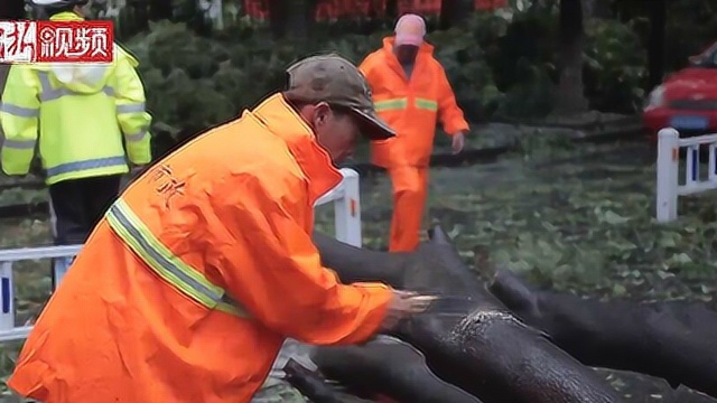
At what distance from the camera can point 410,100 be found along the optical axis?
27.8ft

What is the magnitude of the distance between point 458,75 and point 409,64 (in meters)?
9.62

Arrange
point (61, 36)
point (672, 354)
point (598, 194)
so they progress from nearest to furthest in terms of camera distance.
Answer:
point (672, 354)
point (61, 36)
point (598, 194)

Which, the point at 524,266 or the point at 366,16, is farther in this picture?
the point at 366,16

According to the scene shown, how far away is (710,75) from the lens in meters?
15.4

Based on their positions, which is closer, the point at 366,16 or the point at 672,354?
the point at 672,354

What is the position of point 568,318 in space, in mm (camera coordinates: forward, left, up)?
(4551, -691, -385)

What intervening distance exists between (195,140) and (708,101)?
1215 centimetres

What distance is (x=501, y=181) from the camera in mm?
13688

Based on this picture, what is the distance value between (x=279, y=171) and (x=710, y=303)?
15.4 feet

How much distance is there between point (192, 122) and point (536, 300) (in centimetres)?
1009

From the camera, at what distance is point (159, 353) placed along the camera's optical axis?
10.7 feet

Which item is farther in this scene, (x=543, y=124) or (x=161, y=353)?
(x=543, y=124)

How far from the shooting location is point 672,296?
8156 mm

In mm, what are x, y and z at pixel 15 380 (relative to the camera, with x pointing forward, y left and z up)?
(3484, 865, -450)

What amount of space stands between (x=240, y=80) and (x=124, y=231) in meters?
12.0

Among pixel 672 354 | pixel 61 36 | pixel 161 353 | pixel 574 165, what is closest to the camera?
pixel 161 353

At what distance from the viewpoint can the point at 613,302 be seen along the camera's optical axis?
467 cm

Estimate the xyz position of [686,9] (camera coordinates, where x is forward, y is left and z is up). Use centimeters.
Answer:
(2192, -520, 305)

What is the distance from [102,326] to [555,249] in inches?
268

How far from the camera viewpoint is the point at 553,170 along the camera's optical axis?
14523 mm

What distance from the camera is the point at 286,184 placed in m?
3.20

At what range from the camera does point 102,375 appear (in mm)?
3293
